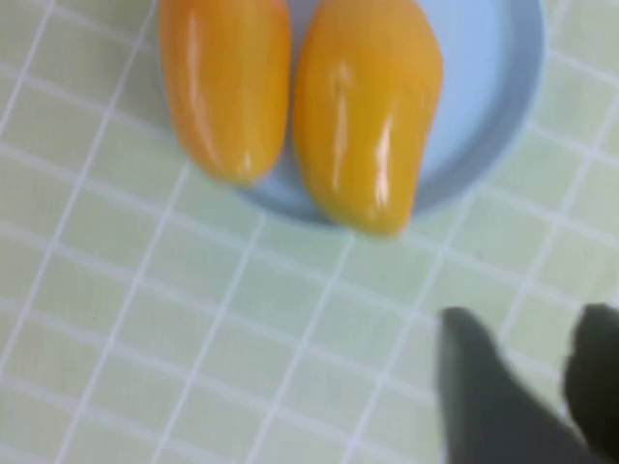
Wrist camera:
The camera sees the surface at (175, 39) at a depth of 26.8 cm.
Seen from the camera, the surface at (175, 68) lies at a depth of 27.0 cm.
Taking depth into account, the surface at (235, 109) and the surface at (333, 206) are 6.3 cm apart.
Of the surface at (235, 109) and the surface at (455, 304), the more remote from the camera is the surface at (455, 304).
Seen from the camera, the surface at (65, 184) lies at a depth of 32.2 cm.
In camera coordinates, the surface at (276, 128) has a depth of 27.9 cm.
In camera coordinates, the surface at (333, 206) has a depth of 27.9 cm.
